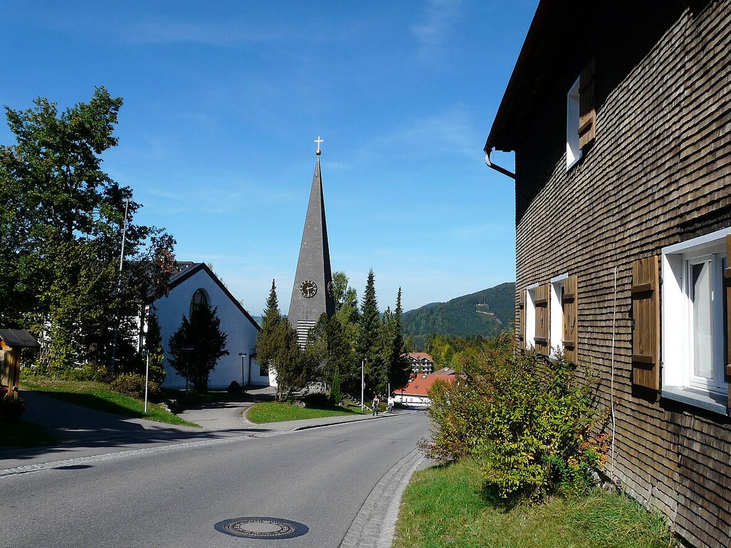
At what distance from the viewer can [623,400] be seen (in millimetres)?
7289

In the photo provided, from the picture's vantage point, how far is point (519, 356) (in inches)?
348

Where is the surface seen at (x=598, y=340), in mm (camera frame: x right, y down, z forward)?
(3069, 883, 8336)

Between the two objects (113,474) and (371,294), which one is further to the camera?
(371,294)

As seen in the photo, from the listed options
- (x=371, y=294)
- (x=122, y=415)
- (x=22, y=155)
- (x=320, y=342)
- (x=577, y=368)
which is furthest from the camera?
(x=371, y=294)

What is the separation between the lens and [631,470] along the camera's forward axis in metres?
6.81

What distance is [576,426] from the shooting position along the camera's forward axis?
735 centimetres

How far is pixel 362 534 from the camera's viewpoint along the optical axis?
323 inches

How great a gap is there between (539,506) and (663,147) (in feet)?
13.5

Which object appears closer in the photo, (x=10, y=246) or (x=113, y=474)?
(x=113, y=474)

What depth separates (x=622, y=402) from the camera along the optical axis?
731cm

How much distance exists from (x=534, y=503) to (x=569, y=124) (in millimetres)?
6043

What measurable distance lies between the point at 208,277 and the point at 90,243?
1807 cm

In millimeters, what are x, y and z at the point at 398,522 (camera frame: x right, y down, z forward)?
(447, 3424, 8688)

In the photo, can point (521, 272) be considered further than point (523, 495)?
Yes

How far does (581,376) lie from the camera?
897 cm

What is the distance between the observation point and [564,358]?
30.6 ft

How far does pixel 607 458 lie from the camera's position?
7664mm

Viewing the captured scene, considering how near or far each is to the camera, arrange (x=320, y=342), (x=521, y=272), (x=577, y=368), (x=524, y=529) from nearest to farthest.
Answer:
(x=524, y=529) < (x=577, y=368) < (x=521, y=272) < (x=320, y=342)

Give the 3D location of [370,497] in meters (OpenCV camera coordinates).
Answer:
(0.08, 3.93, 11.09)

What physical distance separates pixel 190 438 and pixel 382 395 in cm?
5554

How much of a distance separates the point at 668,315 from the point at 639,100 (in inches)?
101

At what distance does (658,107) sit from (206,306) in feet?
126
